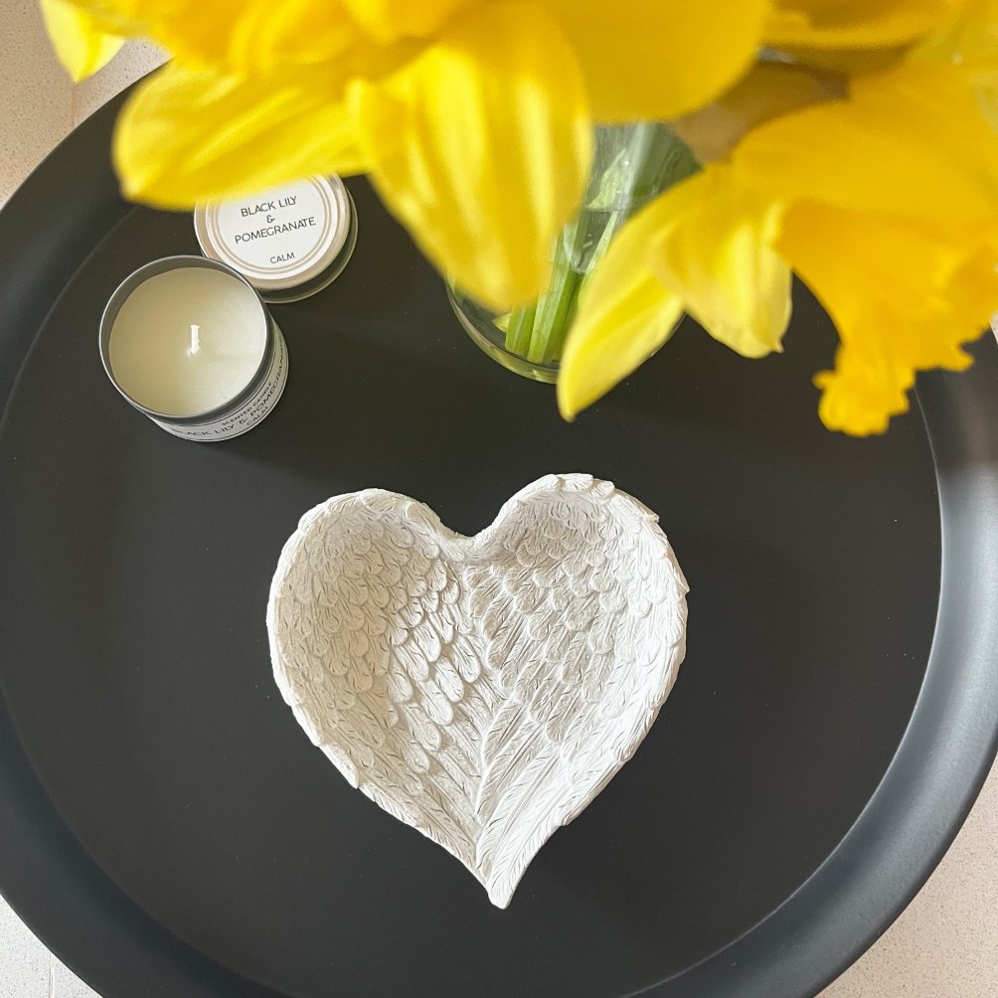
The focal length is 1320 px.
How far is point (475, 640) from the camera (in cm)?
47.1
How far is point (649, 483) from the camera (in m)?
0.50
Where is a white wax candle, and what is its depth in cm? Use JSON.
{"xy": [188, 340], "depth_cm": 48.8}
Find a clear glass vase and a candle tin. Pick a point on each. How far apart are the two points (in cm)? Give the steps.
Clear glass vase: pixel (579, 248), depth ≈ 39.4 cm
Candle tin: pixel (230, 411), depth ≈ 47.3 cm
Gap in the image plane ≈ 12.8 cm
Depth gap = 47.3 - 39.4 = 7.9 cm
Distance = √(gap in the image plane² + depth gap²) = √(12.8² + 7.9²) = 15.0 cm
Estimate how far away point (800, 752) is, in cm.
49.0
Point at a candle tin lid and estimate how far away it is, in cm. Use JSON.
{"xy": [283, 237], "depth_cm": 50.6}
